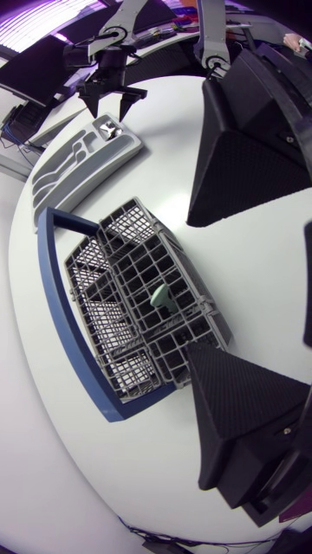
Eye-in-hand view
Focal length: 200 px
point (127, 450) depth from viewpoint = 327 mm
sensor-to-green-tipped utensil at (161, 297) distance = 185 mm
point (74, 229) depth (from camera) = 227 mm
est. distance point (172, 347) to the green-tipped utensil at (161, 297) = 57 mm
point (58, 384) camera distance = 445 mm
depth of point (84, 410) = 393 mm
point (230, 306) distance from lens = 271 mm
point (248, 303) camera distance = 258 mm
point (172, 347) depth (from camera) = 198 mm
